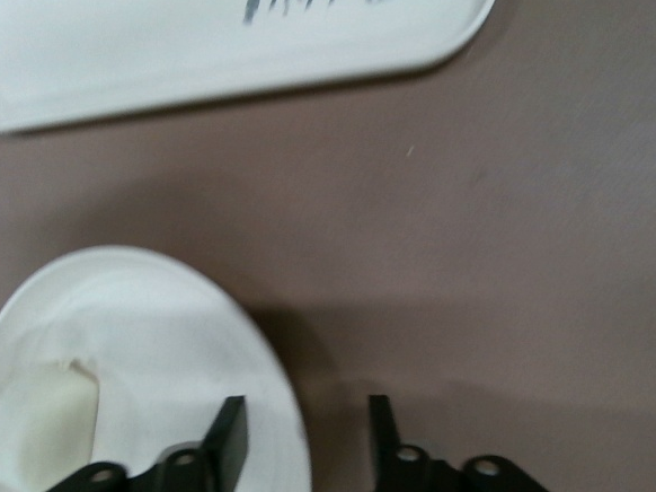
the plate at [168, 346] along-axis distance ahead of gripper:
4.2 centimeters
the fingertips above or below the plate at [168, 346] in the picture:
below
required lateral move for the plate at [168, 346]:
left
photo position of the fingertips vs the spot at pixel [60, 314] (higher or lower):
lower
